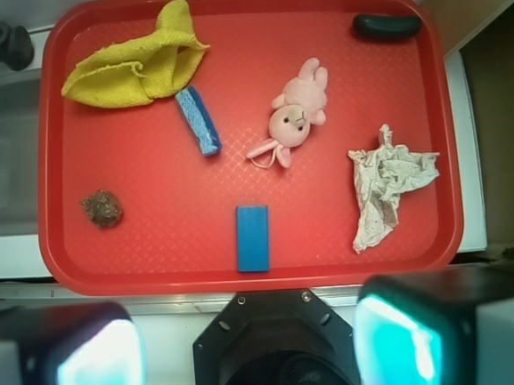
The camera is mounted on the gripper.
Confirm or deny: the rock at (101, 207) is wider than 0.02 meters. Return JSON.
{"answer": true}
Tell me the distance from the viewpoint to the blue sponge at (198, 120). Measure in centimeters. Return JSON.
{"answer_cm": 26.4}
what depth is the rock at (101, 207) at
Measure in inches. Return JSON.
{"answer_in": 10.7}
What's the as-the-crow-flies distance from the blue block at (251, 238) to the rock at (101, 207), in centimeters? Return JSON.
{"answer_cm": 14.3}
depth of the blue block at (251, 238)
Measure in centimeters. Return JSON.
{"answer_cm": 26.8}
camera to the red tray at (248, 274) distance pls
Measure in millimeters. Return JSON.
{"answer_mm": 272}
